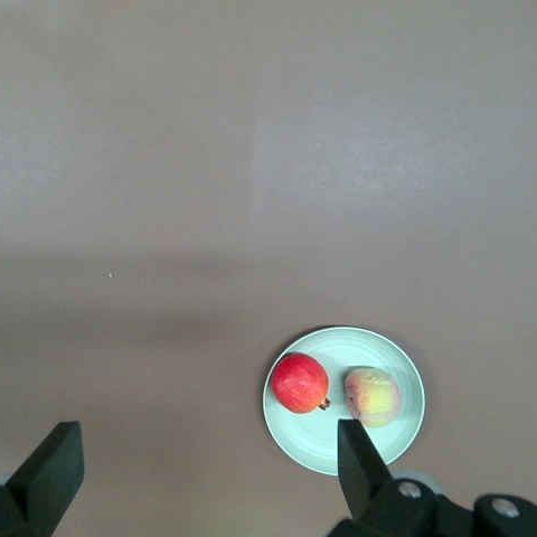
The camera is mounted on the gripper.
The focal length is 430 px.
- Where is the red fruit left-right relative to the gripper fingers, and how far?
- Close to 93 millimeters to the right.
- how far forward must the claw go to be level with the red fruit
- 389 millimeters forward.
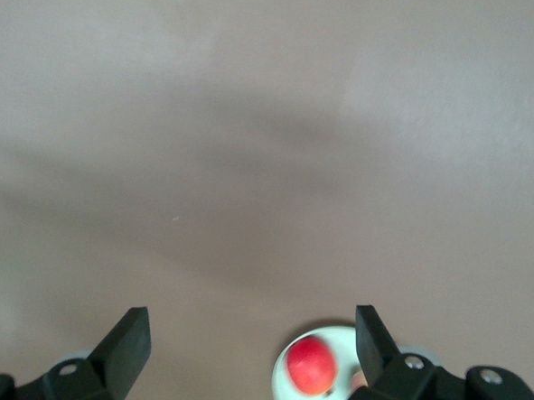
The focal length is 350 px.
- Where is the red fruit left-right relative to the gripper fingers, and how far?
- Close to 64 millimeters to the right.
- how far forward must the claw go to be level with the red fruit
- 309 millimeters forward.
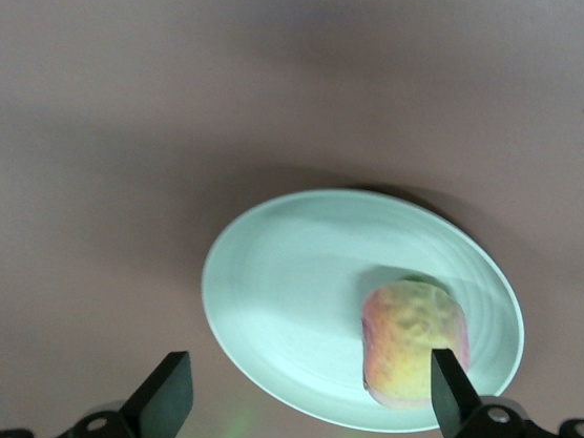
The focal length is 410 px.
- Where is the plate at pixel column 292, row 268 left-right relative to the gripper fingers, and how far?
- Close to 21 millimeters to the left.
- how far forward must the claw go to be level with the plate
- 129 millimeters forward.
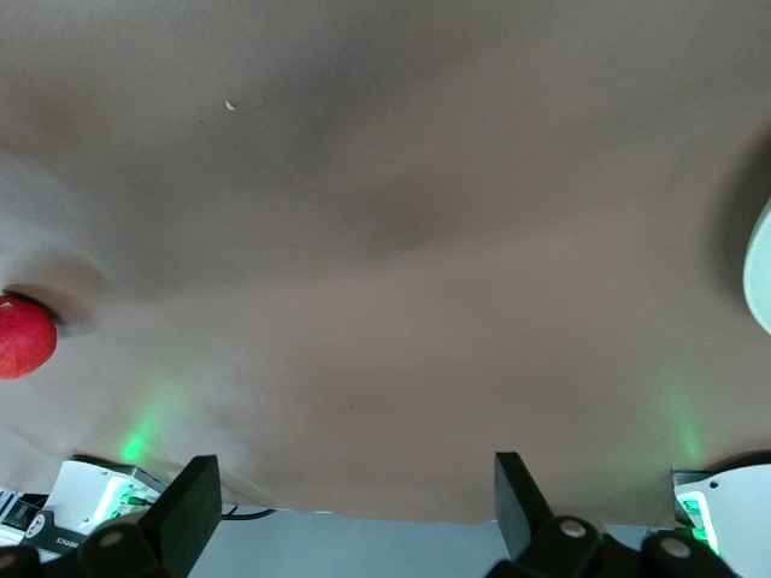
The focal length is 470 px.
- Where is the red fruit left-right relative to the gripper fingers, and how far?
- Close to 317 millimeters to the left.
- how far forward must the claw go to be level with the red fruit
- 264 millimeters forward.
